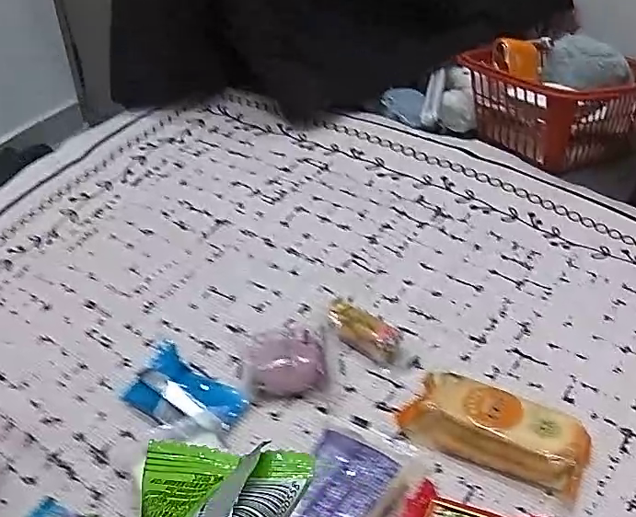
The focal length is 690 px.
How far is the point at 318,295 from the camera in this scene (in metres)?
0.464

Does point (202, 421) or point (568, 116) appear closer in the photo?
point (202, 421)

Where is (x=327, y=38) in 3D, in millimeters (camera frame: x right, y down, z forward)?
(14, -213, 639)

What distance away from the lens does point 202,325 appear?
0.449 metres

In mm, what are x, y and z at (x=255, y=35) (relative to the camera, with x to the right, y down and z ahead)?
(-52, -207, 610)

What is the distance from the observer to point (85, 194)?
1.915 feet

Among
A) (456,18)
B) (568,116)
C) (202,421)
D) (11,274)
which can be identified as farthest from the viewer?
(456,18)

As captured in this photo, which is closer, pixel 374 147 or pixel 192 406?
pixel 192 406

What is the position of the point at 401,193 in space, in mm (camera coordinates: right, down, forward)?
(68, -53, 552)

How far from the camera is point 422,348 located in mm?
424

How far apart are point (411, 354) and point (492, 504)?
0.374 feet

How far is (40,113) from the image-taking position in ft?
5.505

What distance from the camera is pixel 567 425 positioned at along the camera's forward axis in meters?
0.334

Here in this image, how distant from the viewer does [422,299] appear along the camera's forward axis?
0.458 m

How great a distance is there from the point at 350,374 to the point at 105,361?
0.160 metres

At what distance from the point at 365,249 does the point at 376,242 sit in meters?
0.012

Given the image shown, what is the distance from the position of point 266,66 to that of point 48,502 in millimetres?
431

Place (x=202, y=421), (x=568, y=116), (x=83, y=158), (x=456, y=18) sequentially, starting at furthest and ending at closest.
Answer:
(x=456, y=18) → (x=83, y=158) → (x=568, y=116) → (x=202, y=421)

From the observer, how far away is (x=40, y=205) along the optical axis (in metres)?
0.579

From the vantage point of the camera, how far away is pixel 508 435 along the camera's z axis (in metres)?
0.333

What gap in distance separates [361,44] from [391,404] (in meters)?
0.404

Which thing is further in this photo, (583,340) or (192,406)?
(583,340)
